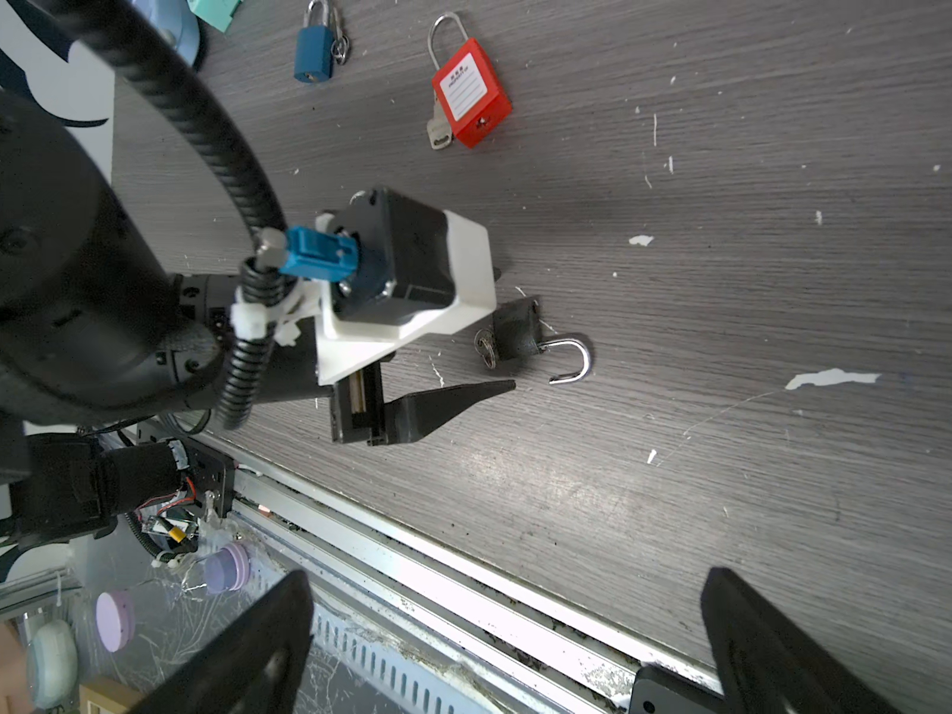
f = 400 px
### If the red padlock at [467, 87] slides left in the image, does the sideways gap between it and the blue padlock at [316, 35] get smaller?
Yes

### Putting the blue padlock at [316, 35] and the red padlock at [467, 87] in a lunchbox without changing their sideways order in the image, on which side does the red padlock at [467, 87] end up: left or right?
Right

